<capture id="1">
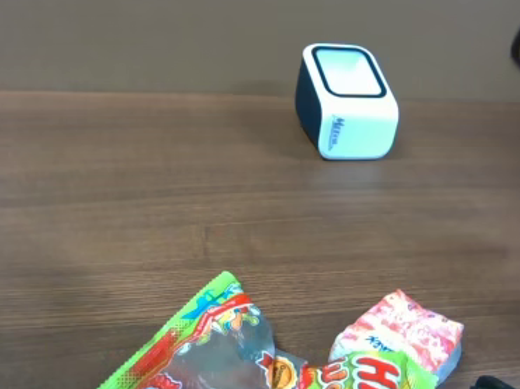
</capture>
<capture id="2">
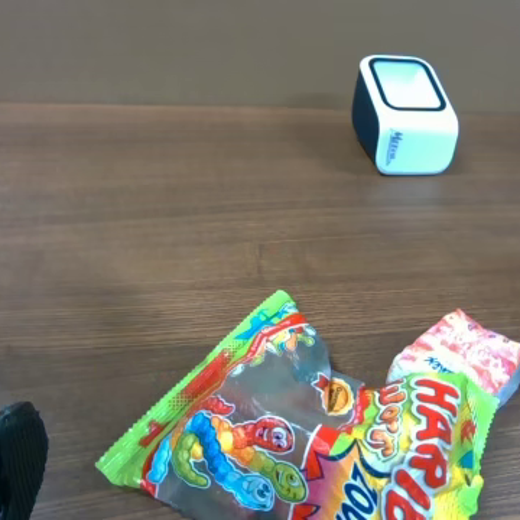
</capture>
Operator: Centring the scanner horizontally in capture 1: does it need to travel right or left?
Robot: left
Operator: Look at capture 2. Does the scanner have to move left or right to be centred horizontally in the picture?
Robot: left
